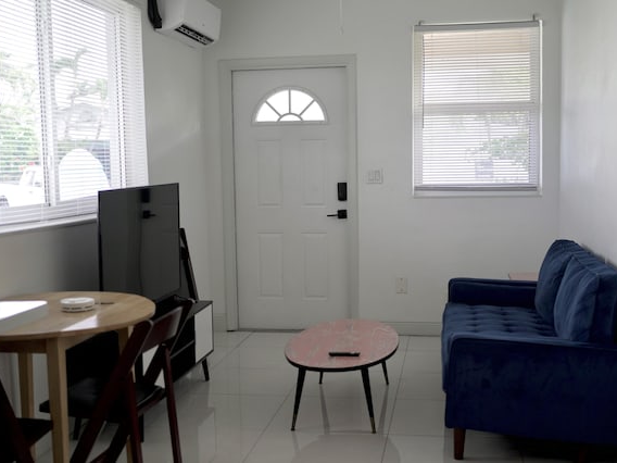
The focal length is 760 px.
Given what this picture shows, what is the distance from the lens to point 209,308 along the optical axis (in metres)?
4.81

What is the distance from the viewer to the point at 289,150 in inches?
229

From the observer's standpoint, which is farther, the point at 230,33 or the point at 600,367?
the point at 230,33

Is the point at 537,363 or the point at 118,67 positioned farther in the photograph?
the point at 118,67

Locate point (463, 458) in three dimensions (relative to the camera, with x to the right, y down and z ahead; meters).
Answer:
(0.70, 1.03, 3.43)

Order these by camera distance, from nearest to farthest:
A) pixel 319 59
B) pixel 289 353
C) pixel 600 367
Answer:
1. pixel 600 367
2. pixel 289 353
3. pixel 319 59

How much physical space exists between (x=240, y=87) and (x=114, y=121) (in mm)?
1507

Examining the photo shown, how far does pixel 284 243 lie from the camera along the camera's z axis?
5.90m

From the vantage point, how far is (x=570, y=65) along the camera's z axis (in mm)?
4873

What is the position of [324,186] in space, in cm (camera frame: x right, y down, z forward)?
(12, -34, 579)

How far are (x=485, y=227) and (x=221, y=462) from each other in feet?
9.47

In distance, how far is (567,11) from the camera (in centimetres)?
502

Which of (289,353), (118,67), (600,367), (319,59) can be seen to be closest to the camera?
(600,367)

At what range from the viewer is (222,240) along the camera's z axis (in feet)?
19.4

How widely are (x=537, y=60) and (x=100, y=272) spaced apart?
11.4 ft

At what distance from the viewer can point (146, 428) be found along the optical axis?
3908 millimetres

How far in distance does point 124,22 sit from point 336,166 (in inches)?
75.7

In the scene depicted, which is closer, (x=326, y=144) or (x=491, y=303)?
(x=491, y=303)

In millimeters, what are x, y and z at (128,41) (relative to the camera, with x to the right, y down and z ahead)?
(-1093, -1152, 4636)

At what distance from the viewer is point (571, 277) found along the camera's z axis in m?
3.59

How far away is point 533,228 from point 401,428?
7.41 ft

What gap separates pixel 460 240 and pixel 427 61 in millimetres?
1330

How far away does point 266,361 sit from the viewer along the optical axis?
511 centimetres
